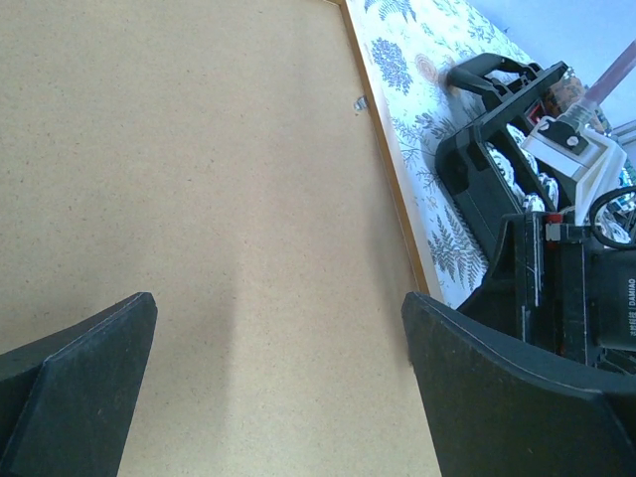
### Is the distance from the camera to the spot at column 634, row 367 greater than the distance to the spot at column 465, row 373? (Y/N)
Y.

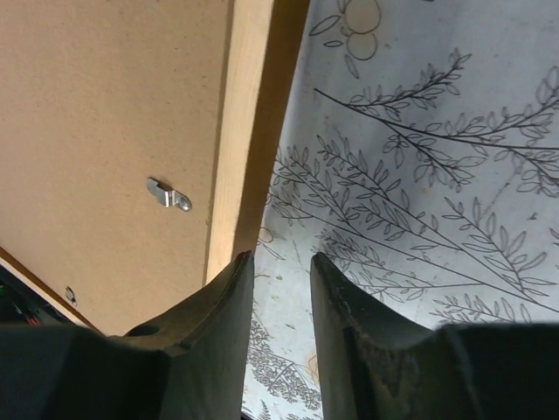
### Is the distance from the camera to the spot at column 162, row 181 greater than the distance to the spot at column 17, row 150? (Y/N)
N.

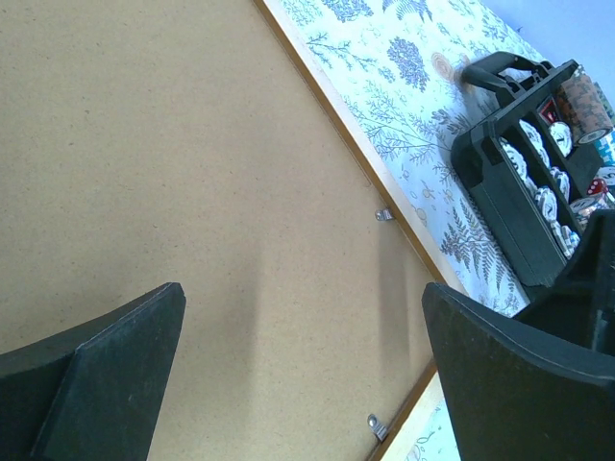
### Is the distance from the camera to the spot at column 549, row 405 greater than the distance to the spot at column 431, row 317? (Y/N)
N.

